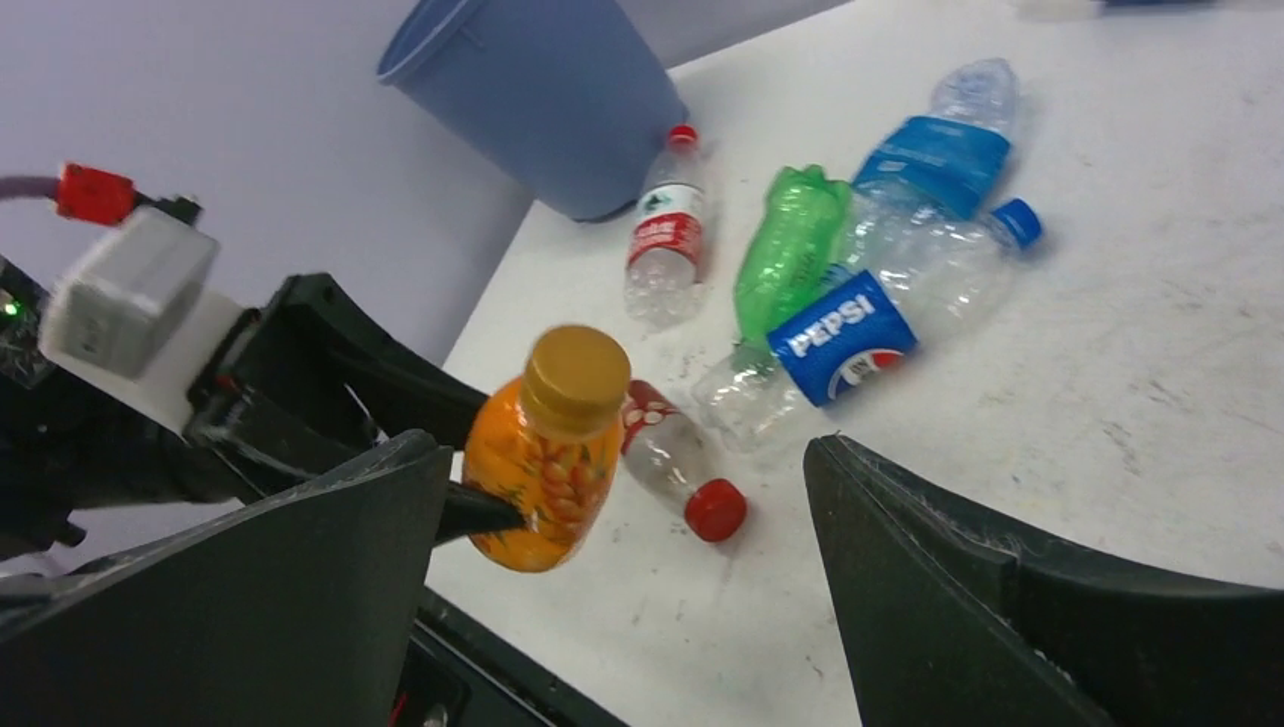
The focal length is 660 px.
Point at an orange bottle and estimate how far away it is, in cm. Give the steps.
Pixel: (541, 450)
Opposite edges: (476, 420), (614, 472)
Size in the image = √((614 - 476)² + (472 - 420)²) = 147 px
Physical size ≈ 6.0 cm
Depth = focal length · physical size / size in the image = 660 · 6.0 / 147 = 26.9 cm
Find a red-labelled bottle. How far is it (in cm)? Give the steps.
Pixel: (666, 458)
Opposite edges: (651, 491), (701, 436)
Size in the image = √((701 - 651)² + (491 - 436)²) = 74 px
Physical size ≈ 5.2 cm
Depth = focal length · physical size / size in the image = 660 · 5.2 / 74 = 46.4 cm
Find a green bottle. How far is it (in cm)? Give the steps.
Pixel: (809, 200)
Opposite edges: (752, 244), (826, 270)
Size in the image = √((826 - 752)² + (270 - 244)²) = 78 px
Physical size ≈ 5.7 cm
Depth = focal length · physical size / size in the image = 660 · 5.7 / 78 = 48.2 cm
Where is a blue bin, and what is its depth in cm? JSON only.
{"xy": [536, 74], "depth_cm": 60.7}
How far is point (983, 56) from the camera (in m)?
0.516
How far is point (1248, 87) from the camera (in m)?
0.370
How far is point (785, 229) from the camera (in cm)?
47.7
